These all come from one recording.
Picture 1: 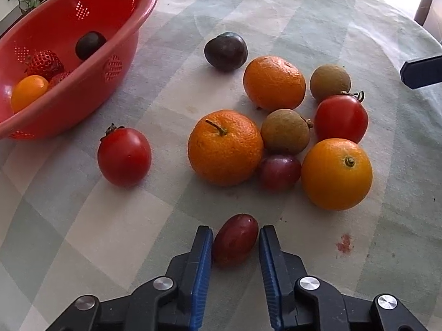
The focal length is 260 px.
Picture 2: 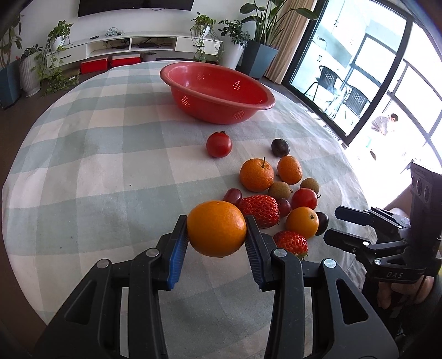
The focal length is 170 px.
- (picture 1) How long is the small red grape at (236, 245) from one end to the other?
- 30 millimeters end to end.
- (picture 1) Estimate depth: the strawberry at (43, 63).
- About 174 millimeters.
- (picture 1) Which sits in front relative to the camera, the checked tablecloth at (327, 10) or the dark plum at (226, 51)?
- Should be the dark plum.
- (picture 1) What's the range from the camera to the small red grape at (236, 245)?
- Maybe 115 millimeters.
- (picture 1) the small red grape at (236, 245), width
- About 18 millimeters, judging by the image.
